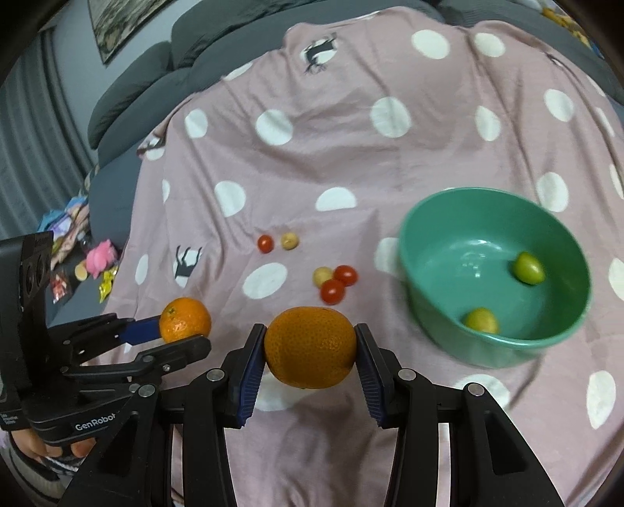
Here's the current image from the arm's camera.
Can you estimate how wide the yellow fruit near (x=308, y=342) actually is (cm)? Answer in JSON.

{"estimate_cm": 4.1}

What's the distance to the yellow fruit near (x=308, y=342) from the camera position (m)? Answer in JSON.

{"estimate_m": 0.097}

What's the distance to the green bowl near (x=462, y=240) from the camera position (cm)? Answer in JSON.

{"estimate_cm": 25.4}

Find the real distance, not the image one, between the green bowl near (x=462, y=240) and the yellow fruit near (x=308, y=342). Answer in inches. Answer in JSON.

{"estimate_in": 10.0}

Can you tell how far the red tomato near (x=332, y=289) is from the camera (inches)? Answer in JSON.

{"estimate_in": 10.3}

